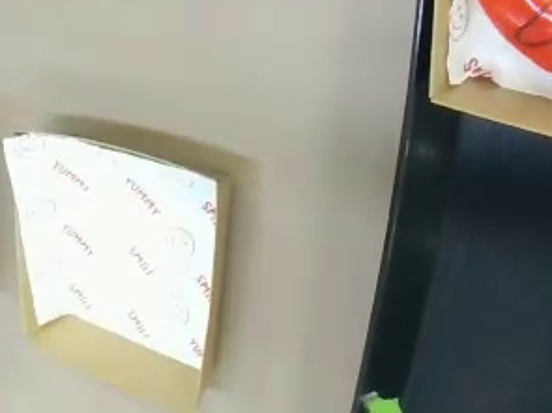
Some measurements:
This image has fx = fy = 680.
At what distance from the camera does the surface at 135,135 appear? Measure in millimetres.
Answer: Around 357 millimetres.
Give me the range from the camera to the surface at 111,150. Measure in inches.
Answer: Around 13 inches.
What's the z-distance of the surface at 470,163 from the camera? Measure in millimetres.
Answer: 282 millimetres or so.
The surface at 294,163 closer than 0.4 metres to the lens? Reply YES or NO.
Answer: YES.
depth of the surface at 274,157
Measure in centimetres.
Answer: 33 centimetres.
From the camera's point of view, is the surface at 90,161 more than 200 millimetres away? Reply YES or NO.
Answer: YES.
